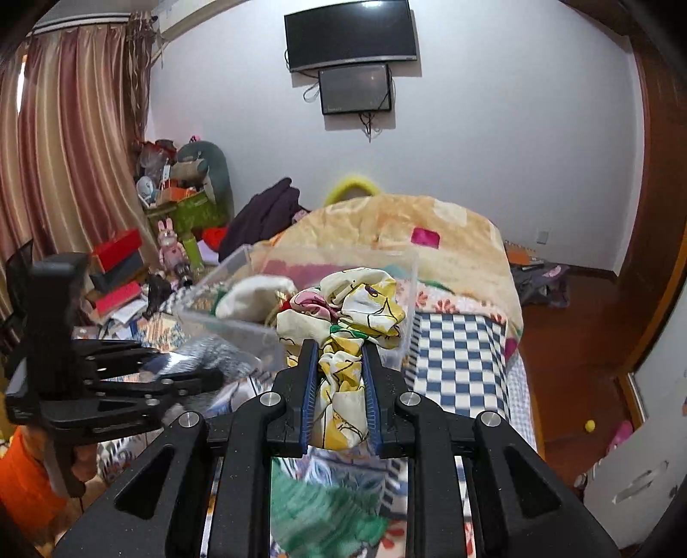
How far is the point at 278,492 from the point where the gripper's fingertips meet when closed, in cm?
12.1

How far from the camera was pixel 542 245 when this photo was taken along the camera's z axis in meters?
1.384

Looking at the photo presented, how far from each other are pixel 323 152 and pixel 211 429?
1.656m

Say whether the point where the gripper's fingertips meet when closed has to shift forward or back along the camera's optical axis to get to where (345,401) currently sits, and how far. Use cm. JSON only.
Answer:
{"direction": "back", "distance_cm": 3.4}

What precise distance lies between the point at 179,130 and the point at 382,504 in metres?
2.344

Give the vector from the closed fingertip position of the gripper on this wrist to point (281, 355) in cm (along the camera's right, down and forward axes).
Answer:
(-5.3, 3.0, 11.4)

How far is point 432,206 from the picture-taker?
79.1 centimetres

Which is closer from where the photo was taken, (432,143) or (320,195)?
(432,143)

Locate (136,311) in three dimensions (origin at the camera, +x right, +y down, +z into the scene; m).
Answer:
(-0.697, 0.095, 0.738)

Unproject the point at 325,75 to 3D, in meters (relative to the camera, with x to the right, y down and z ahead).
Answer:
(-0.055, -1.166, 1.140)

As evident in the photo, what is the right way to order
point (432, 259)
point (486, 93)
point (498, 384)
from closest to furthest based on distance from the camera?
point (498, 384)
point (432, 259)
point (486, 93)

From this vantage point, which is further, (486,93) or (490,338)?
(486,93)

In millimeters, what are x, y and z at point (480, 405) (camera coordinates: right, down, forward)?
(138, 115, 206)

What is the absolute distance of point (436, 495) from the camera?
41mm

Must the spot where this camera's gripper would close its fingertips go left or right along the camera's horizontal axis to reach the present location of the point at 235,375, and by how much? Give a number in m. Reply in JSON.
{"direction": "left", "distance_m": 0.080}

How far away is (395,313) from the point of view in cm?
11.6

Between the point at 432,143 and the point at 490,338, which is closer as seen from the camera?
the point at 490,338

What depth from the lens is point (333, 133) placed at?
4.595ft

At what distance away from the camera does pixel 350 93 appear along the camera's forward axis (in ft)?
3.864

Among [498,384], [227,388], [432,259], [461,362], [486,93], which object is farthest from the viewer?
[486,93]

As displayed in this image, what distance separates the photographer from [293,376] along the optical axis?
9.1cm

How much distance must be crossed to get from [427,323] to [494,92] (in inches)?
60.00

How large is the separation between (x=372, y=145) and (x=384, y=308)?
60.22 inches

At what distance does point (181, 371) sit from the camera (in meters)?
0.169

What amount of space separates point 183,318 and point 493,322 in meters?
0.378

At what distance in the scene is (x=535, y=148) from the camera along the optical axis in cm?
107.9

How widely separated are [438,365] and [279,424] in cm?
23.1
